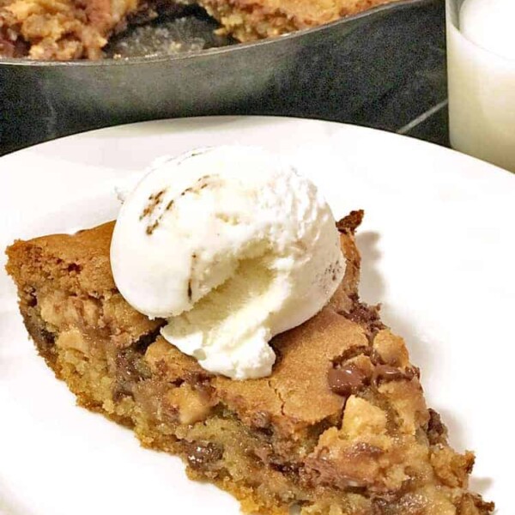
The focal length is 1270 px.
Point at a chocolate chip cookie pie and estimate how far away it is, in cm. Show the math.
Pixel: (254, 425)
Endpoints: (7, 267), (491, 504)
Apparent span = √((491 - 7)² + (504 - 267)²) = 539 px
Real span ≈ 12.0 cm
Distance = focal length · real span / apparent span = 1270 · 12.0 / 539 = 28.3 cm
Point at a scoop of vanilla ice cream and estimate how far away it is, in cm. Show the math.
Pixel: (226, 254)
Endpoints: (133, 190), (313, 314)
Apparent span = √((313 - 133)² + (314 - 190)²) = 219 px
Real span ≈ 4.9 cm
Distance = focal length · real span / apparent span = 1270 · 4.9 / 219 = 28.4 cm
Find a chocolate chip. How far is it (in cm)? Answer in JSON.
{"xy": [346, 379], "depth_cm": 27.6}
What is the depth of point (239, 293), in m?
0.288
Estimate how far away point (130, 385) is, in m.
0.301
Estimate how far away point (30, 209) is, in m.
0.346
